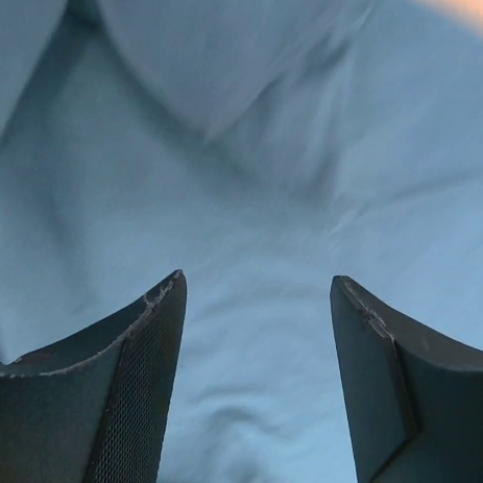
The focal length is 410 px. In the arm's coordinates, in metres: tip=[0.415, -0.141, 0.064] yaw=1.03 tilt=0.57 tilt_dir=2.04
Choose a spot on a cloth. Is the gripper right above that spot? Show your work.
Cloth: at (407, 160)
Spot straight below the gripper: (226, 233)
Gap right in the picture ≈ 0.095 m
Gap up in the picture ≈ 0.029 m
Picture right, in the arm's axes = (cos(yaw), sin(yaw)) = (cos(1.03), sin(1.03)) = (0.515, 0.857)
Picture up, in the arm's axes = (-sin(yaw), cos(yaw)) = (-0.857, 0.515)
Move = gap right * picture right + gap up * picture up = 0.095 * (0.515, 0.857) + 0.029 * (-0.857, 0.515) = (0.024, 0.096) m
New position = tip + move = (0.415, -0.141) + (0.024, 0.096) = (0.439, -0.045) m
Distance to move = sqrt(0.024^2 + 0.096^2) = 0.099 m
Lined up (within 0.02 m)? 0.099 >= 0.02, so no
